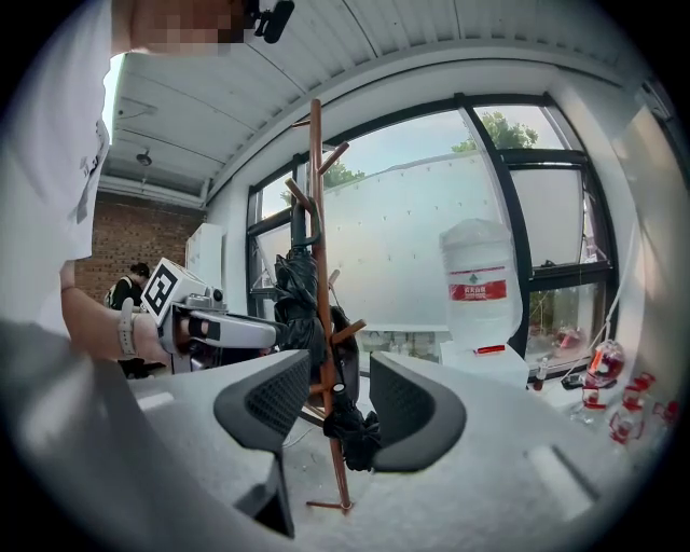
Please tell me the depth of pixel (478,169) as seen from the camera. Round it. That's 0.8 m.
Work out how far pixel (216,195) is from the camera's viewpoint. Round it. Estimated at 2.1 m.
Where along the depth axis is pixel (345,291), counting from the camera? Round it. It's about 1.3 m away.
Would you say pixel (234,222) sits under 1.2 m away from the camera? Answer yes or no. no
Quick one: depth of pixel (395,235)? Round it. Close to 1.1 m.
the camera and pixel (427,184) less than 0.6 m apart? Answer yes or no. no
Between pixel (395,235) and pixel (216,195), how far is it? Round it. The distance is about 2.8 m.
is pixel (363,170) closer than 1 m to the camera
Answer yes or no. no
